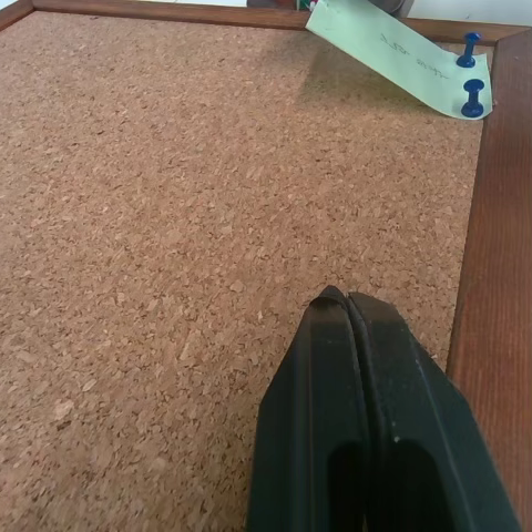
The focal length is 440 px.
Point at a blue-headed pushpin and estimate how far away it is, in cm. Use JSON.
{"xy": [472, 110], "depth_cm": 15.7}
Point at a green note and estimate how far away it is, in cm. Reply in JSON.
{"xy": [351, 24], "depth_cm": 15.6}
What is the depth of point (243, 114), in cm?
16.8
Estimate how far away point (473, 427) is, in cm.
6.3
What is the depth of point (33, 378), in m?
0.102
